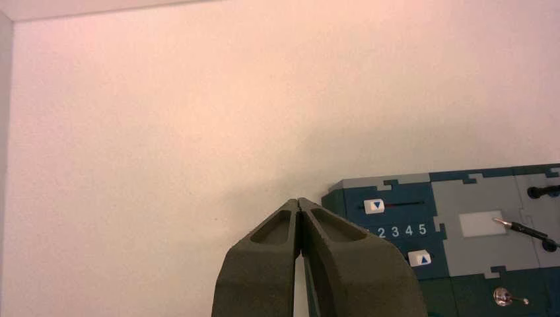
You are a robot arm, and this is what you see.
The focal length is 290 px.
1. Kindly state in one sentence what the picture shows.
The picture shows a dark gripper above a pale surface, beside a teal and grey panel fitted with sliders and other small parts.
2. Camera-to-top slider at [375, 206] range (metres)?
Close to 0.30 m.
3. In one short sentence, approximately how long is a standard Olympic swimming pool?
A standard Olympic swimming pool is 50 metres long.
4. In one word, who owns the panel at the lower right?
Unknown
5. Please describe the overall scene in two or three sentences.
A dark gripper extends from the bottom edge of the view over a pale, mostly empty surface. At the lower right is a dark teal and grey panel with white sliding pieces, printed numbers and a probe-like tool lying across it.
